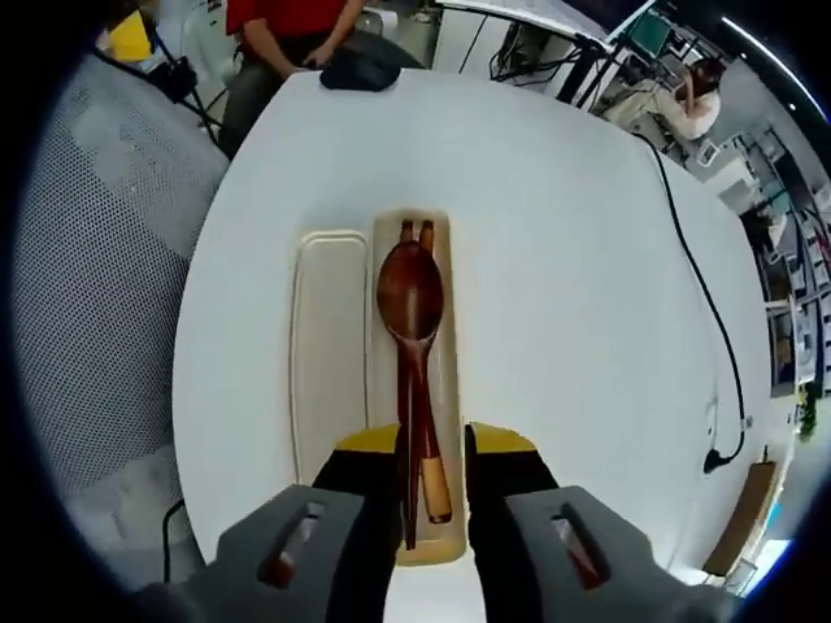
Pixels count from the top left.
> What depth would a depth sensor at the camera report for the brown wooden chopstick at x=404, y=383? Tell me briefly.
Around 6 in.
